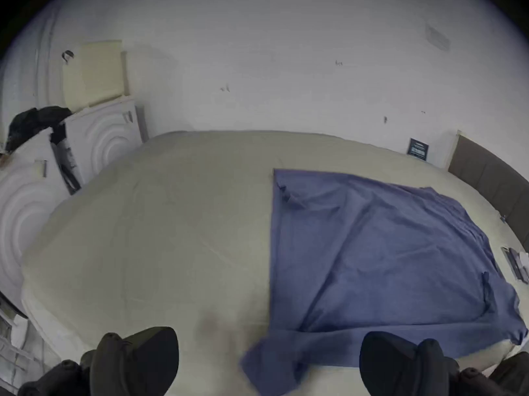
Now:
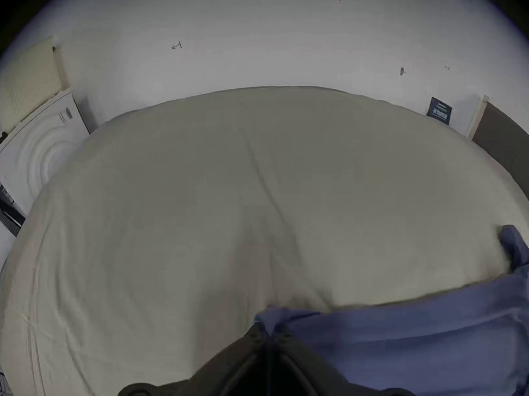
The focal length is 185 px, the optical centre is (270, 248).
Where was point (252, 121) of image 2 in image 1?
[282, 153]
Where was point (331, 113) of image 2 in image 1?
[327, 152]
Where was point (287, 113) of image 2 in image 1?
[301, 150]
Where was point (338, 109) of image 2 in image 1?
[332, 150]
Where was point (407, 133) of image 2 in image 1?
[376, 163]
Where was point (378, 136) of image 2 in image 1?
[353, 164]
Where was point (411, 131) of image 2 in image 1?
[380, 162]
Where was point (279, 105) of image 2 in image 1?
[297, 146]
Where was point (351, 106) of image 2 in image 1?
[342, 148]
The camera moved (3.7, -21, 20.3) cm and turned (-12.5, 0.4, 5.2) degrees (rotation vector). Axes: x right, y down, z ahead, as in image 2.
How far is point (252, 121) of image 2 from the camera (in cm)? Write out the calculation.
In image 1: (282, 153)
Lens distortion: too large to triangulate
Depth by eye ≈ 30.4 cm
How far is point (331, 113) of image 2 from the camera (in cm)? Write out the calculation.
In image 1: (327, 152)
Lens distortion: too large to triangulate
Depth by eye ≈ 34.2 cm
